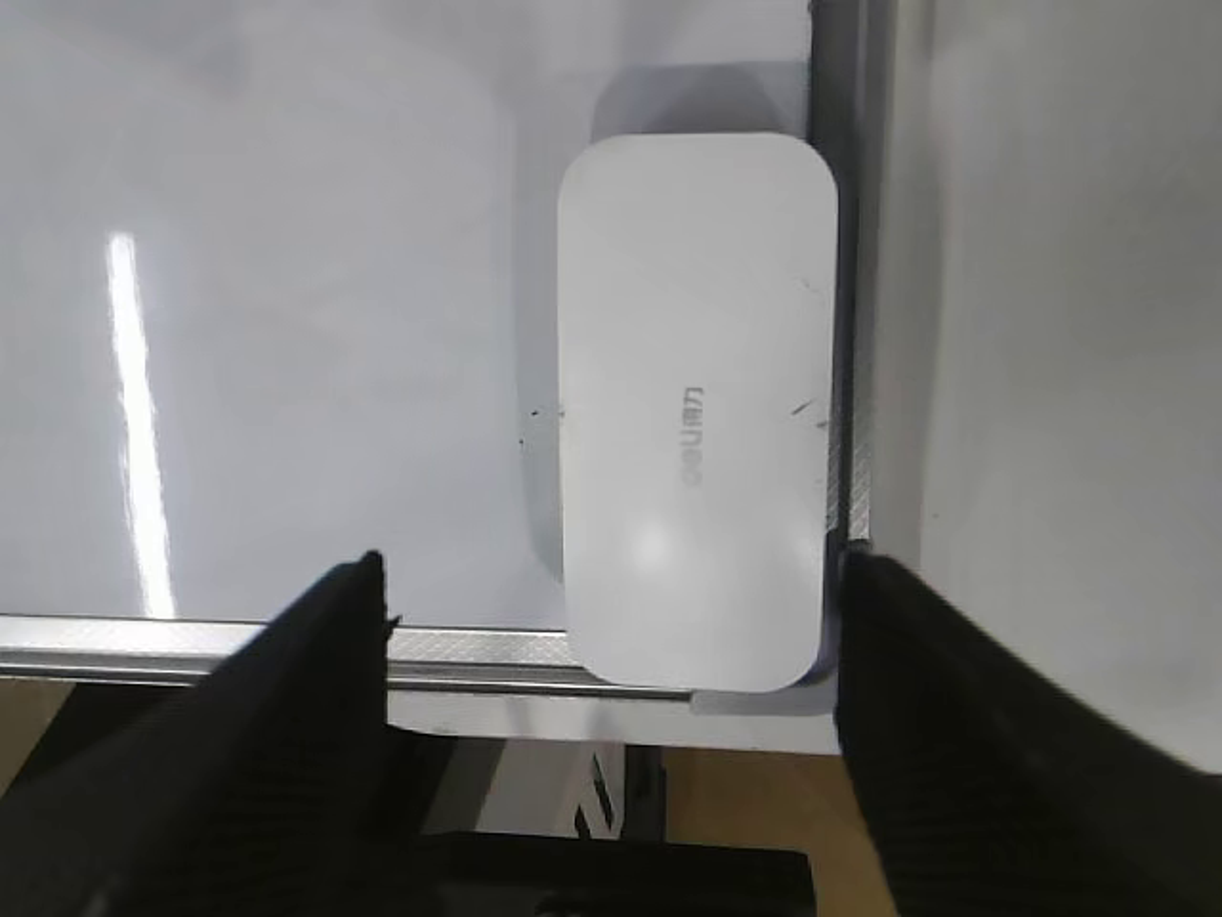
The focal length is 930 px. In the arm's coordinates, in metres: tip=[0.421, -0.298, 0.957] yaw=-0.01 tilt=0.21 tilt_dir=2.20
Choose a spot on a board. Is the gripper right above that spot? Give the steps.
Board: at (287, 287)
Where the gripper would land: (651, 427)
Offset right in the picture ≈ -0.099 m
Offset up in the picture ≈ 0.027 m
Picture right, in the arm's axes = (cos(yaw), sin(yaw)) = (cos(-0.01), sin(-0.01)) = (1.000, -0.010)
Picture up, in the arm's axes = (-sin(yaw), cos(yaw)) = (0.010, 1.000)
Move = offset right × picture right + offset up × picture up = -0.099 × (1.000, -0.010) + 0.027 × (0.010, 1.000) = (-0.099, 0.028) m
New position = tip + move = (0.421, -0.298) + (-0.099, 0.028) = (0.322, -0.270) m
Length of the move = √((-0.099)² + 0.028²) = 0.103 m
Lined up (within 0.02 m)? 0.103 ≥ 0.02, so no
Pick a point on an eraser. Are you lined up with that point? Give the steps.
Eraser: at (697, 411)
Where the gripper would land: (651, 427)
Offset right in the picture ≈ 0.010 m
Offset up in the picture ≈ 0.004 m
Picture right, in the arm's axes = (cos(yaw), sin(yaw)) = (cos(-0.01), sin(-0.01)) = (1.000, -0.010)
Picture up, in the arm's axes = (-sin(yaw), cos(yaw)) = (0.010, 1.000)
Move = offset right × picture right + offset up × picture up = 0.010 × (1.000, -0.010) + 0.004 × (0.010, 1.000) = (0.010, 0.004) m
New position = tip + move = (0.421, -0.298) + (0.010, 0.004) = (0.431, -0.294) m
Length of the move = √(0.010² + 0.004²) = 0.011 m
Lined up (within 0.02 m)? 0.011 < 0.02, so yes
